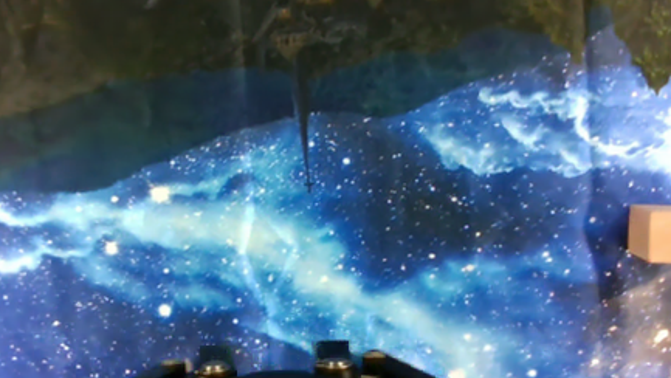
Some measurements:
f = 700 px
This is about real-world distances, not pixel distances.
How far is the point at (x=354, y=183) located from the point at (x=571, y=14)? 16.4 cm.
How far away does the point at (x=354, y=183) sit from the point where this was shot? 44.3 cm.
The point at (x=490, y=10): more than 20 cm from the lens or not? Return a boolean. True
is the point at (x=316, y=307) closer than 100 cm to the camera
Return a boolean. True
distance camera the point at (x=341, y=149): 44.0 cm.
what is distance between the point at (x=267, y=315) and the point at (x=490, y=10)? 23.5 cm.
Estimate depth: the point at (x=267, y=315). 45.3 cm.
